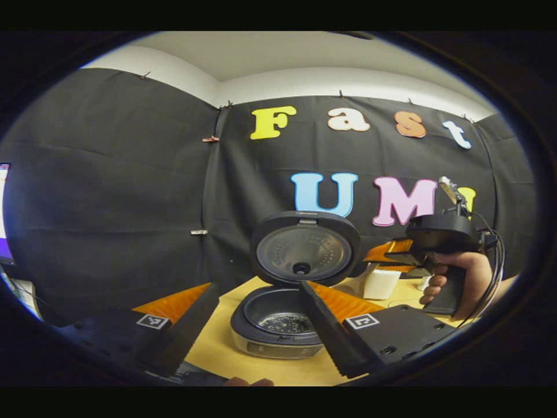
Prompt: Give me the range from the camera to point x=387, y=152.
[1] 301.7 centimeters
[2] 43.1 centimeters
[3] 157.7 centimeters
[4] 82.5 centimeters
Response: [4]

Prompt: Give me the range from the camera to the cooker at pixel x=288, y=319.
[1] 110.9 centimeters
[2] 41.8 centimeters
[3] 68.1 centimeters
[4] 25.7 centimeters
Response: [2]

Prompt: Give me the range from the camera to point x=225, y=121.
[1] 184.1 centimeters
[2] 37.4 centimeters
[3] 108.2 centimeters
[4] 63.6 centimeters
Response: [3]

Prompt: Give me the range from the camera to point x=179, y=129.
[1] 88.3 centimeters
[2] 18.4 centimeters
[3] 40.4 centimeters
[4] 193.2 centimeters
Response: [1]

